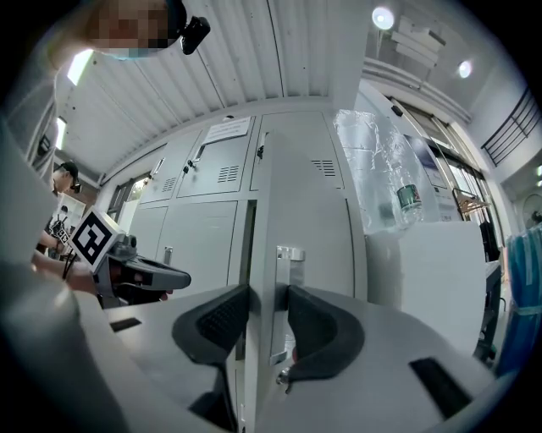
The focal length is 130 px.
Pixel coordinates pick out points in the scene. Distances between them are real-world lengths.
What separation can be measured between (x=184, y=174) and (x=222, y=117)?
4.048ft

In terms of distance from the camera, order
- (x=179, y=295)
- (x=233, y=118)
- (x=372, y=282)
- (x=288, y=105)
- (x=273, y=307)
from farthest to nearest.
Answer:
(x=288, y=105)
(x=233, y=118)
(x=179, y=295)
(x=372, y=282)
(x=273, y=307)

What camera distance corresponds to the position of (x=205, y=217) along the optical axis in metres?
0.34

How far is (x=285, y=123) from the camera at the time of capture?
0.43 m

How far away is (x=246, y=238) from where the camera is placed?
1.013 ft

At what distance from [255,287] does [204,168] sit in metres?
0.46

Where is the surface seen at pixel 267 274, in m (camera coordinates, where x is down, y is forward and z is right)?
(0.044, 0.099, -0.004)

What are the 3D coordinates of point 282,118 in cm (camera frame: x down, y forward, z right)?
(-41.0, 43.9, 4.4)

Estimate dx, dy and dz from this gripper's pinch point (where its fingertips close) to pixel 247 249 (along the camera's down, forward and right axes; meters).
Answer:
(0.018, 0.196, -0.051)

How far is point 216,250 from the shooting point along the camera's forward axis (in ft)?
1.00

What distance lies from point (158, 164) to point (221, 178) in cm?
47.0

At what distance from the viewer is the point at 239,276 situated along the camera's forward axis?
27.5cm

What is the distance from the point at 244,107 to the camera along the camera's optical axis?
1.11m

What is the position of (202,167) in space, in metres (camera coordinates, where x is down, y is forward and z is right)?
(-0.189, 0.415, -0.250)

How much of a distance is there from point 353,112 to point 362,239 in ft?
2.25

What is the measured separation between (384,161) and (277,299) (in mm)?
566

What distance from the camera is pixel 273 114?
1.502ft

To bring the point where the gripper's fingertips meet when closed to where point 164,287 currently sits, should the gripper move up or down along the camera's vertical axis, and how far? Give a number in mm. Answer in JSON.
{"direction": "down", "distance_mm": 40}

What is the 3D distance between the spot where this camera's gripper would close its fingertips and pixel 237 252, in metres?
0.20

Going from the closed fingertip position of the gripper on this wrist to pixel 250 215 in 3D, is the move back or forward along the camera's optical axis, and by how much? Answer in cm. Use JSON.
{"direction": "forward", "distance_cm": 22.5}

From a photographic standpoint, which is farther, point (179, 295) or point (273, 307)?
point (179, 295)

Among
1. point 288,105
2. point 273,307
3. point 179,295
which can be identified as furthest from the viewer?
point 288,105

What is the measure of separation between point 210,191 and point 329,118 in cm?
52.7

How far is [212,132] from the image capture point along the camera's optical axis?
0.49 meters

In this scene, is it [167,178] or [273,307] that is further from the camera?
[167,178]

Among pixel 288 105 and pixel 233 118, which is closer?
pixel 233 118

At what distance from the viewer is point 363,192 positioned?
1.070 feet
